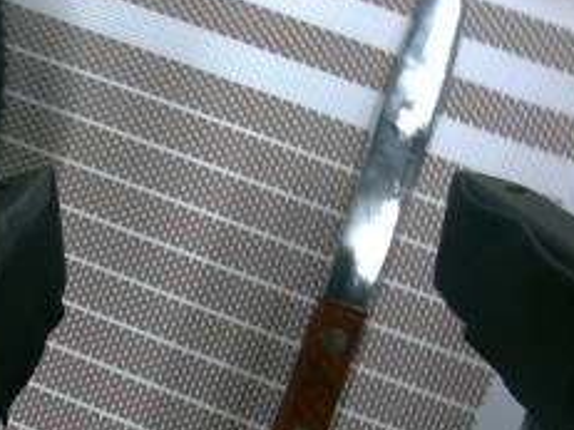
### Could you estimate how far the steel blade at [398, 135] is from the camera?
Maybe 15.4 cm.

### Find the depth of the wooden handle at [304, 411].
14.8 cm or so.

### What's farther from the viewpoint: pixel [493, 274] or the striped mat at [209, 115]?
The striped mat at [209, 115], it's more distant.

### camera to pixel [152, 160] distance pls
Its depth is about 15.1 cm.

